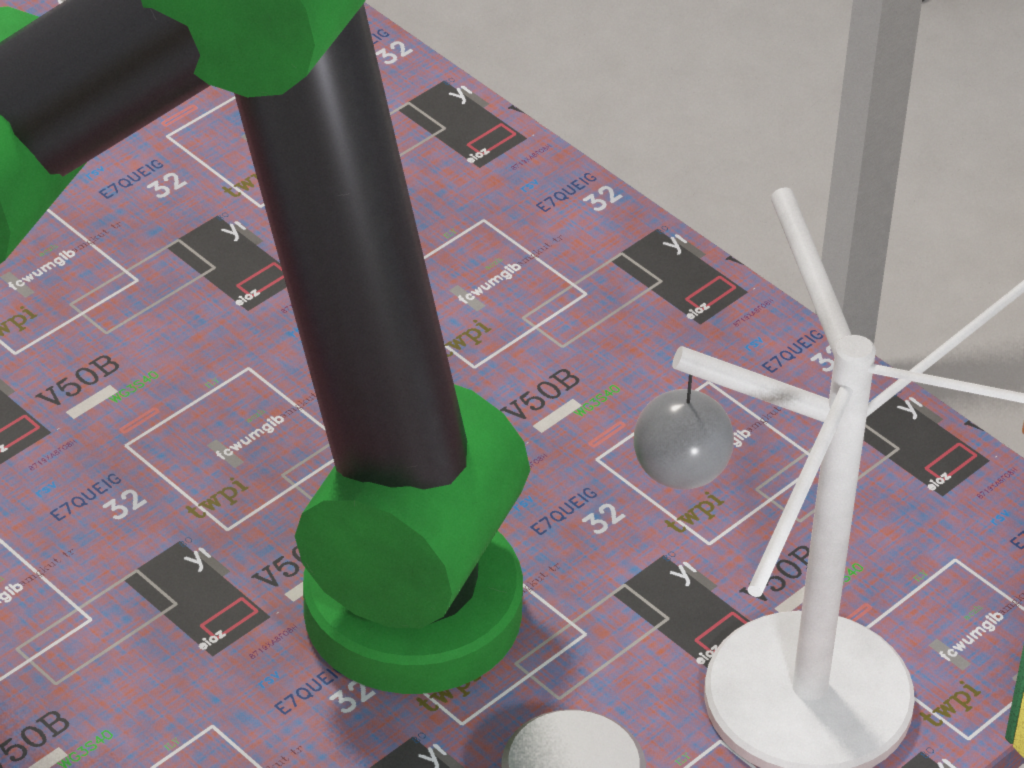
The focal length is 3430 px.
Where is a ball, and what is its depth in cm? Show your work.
Position in the image: (683, 439)
Edge pixels: (639, 417), (728, 461)
Size in pixels = √((728 - 639)² + (461 - 417)²) = 99 px
Real size ≈ 5.5 cm
Distance = focal length · real size / size in pixels = 3430 · 5.5 / 99 = 190.6 cm
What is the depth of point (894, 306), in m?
3.664
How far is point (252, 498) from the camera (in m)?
2.200
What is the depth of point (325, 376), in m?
1.961
